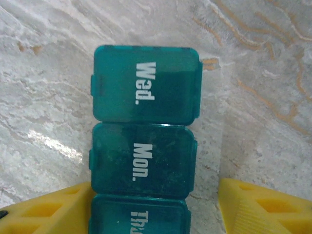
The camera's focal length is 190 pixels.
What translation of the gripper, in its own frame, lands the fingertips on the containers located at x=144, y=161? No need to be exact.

left: 6 millimeters / up: 28 millimeters / back: 13 millimeters

